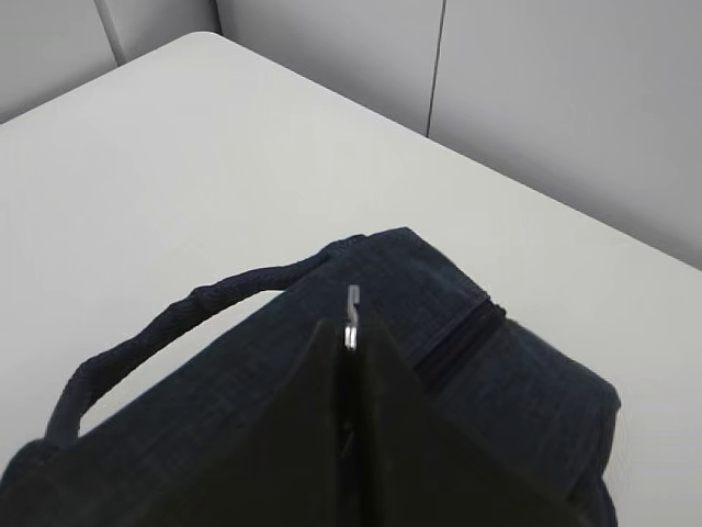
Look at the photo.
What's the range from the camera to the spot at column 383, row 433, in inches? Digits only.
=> 3.0
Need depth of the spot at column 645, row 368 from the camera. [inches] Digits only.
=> 15.4
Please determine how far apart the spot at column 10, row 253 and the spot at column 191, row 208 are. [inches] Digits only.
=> 5.8
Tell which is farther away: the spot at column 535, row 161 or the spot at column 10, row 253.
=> spot at column 535, row 161
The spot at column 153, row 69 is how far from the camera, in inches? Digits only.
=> 26.2
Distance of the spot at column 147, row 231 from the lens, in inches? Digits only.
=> 18.5
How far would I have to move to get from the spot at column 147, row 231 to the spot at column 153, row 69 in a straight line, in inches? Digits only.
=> 11.3
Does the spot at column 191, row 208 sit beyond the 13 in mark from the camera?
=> Yes.
